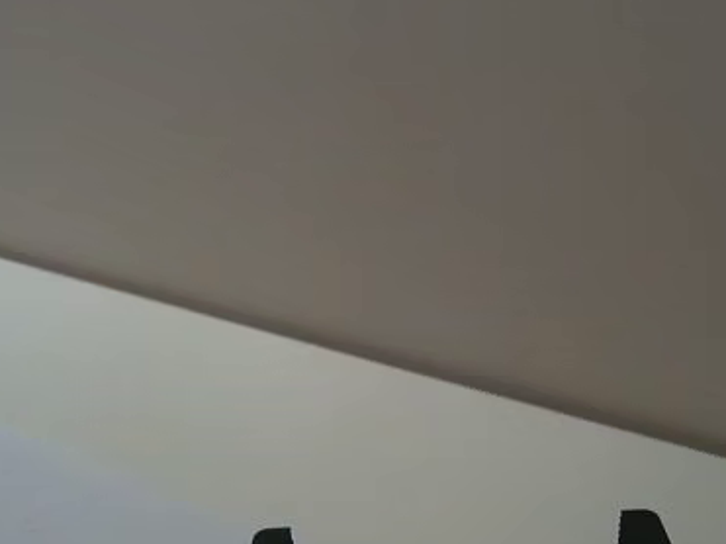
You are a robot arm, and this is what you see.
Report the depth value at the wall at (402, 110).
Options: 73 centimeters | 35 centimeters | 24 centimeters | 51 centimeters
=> 35 centimeters
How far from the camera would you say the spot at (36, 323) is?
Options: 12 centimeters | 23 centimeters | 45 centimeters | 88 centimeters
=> 45 centimeters
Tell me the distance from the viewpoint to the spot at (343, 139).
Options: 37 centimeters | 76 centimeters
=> 37 centimeters
